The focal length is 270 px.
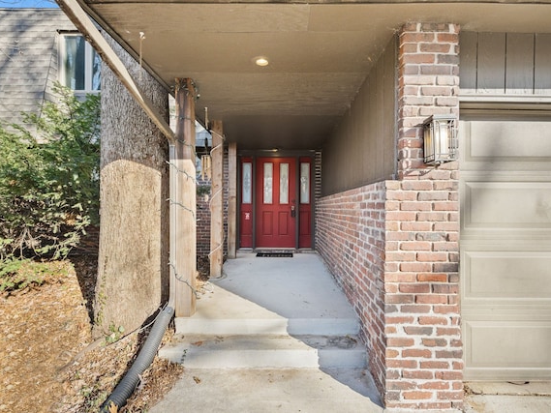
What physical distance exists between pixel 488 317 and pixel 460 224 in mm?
709

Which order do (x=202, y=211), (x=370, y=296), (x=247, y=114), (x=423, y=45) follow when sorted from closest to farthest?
(x=423, y=45), (x=370, y=296), (x=247, y=114), (x=202, y=211)

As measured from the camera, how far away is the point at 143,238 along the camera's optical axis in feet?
8.97

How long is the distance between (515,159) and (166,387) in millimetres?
3020

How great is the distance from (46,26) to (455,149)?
849 cm

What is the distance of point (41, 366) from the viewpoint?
2395mm

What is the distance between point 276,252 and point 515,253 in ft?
14.3

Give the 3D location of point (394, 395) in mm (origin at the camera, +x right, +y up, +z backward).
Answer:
(786, -1244, -1811)

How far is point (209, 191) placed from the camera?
211 inches

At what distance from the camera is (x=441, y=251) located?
1832 millimetres

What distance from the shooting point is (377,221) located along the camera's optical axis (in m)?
2.05

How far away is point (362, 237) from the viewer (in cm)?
249

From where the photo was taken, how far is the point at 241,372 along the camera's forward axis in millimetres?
2147

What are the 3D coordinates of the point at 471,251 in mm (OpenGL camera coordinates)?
(1430, -332, -2007)

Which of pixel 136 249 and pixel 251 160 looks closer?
pixel 136 249

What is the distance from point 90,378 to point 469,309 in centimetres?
303

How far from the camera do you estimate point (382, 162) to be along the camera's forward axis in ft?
7.17

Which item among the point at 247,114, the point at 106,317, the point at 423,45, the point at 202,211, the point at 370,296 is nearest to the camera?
the point at 423,45

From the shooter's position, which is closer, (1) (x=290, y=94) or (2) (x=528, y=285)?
(2) (x=528, y=285)

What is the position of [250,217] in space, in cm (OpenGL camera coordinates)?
(-57, -24, -622)

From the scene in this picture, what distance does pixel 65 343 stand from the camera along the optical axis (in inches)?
104

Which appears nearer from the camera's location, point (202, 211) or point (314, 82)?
point (314, 82)

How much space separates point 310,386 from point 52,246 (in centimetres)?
363
